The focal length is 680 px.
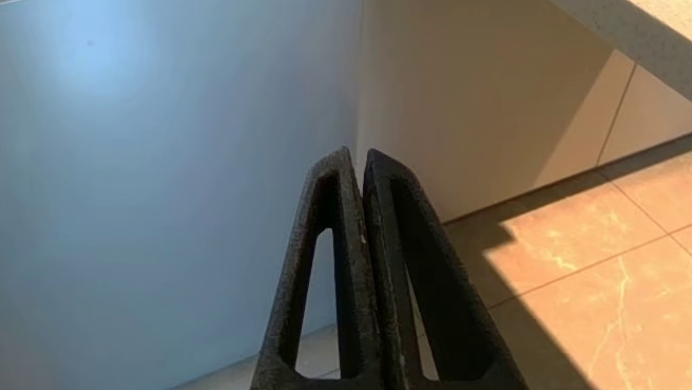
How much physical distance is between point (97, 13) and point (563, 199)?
123.9cm

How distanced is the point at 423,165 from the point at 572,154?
0.411 metres

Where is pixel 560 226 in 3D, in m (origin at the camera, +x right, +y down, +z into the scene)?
(0.479, 0.072, 1.590)

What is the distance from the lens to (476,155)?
1.328 m

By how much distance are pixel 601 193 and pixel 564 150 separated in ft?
0.884

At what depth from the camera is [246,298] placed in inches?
44.85

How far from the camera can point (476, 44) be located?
1.126 metres

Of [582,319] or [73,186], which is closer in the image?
[73,186]

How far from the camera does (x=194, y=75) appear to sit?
0.805 m

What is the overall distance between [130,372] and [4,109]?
22.32 inches

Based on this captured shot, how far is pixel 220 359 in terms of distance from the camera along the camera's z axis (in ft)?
4.030

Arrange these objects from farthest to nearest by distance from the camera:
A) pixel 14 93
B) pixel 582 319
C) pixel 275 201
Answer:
pixel 582 319 → pixel 275 201 → pixel 14 93

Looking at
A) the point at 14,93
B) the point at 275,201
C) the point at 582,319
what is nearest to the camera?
the point at 14,93

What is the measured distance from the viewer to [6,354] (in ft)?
3.156

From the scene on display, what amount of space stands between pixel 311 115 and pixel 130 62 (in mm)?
270

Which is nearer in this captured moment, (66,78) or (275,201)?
(66,78)

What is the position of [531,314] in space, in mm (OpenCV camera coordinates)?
(367, 239, 1409)

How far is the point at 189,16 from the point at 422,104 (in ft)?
1.650

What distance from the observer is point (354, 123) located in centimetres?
98.8

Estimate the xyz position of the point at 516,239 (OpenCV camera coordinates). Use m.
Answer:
(0.371, 0.098, 1.551)

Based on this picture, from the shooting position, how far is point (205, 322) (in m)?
1.133

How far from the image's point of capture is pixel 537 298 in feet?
4.728

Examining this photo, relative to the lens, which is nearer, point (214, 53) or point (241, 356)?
point (214, 53)
